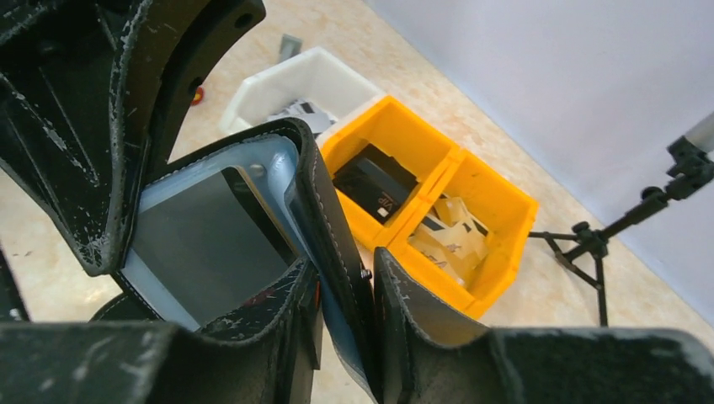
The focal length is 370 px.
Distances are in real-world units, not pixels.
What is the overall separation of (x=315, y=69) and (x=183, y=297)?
0.420m

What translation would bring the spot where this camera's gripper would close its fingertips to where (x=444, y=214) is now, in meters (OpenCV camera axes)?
(0.117, -0.008, 0.326)

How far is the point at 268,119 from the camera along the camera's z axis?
484mm

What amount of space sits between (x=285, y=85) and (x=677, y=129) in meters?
0.562

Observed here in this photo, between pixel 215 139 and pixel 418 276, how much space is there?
0.292m

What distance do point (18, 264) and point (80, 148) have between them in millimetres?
269

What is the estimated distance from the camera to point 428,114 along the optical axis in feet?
2.081

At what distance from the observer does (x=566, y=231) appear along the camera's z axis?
56.9cm

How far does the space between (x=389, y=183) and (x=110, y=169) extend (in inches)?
15.18

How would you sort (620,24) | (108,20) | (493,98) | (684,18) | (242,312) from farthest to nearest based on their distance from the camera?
(493,98) → (620,24) → (684,18) → (108,20) → (242,312)

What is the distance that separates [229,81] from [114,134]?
439 mm

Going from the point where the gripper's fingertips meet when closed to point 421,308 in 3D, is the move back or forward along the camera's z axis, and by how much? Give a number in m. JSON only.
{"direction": "back", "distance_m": 0.063}

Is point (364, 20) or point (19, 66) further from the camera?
point (364, 20)

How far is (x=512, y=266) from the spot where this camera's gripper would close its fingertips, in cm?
28.7

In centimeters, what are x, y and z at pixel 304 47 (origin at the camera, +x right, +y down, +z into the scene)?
(-9.2, -27.2, 62.9)

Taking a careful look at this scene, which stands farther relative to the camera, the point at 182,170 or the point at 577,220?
the point at 577,220

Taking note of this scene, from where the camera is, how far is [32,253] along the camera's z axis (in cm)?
31.1

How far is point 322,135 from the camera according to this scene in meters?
0.400

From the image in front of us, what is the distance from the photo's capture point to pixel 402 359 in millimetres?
67

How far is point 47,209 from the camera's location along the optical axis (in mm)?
132

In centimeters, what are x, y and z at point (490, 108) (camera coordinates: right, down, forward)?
(26.0, -18.7, 70.9)

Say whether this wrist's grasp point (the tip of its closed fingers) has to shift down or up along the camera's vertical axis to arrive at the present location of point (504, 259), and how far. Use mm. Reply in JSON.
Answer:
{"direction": "down", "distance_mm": 41}

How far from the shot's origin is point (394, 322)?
0.268ft

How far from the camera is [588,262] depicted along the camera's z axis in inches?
20.58

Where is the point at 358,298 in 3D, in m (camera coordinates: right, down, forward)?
(0.000, 0.029, 0.114)

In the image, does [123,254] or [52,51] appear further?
[123,254]

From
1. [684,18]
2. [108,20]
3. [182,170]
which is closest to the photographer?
[108,20]
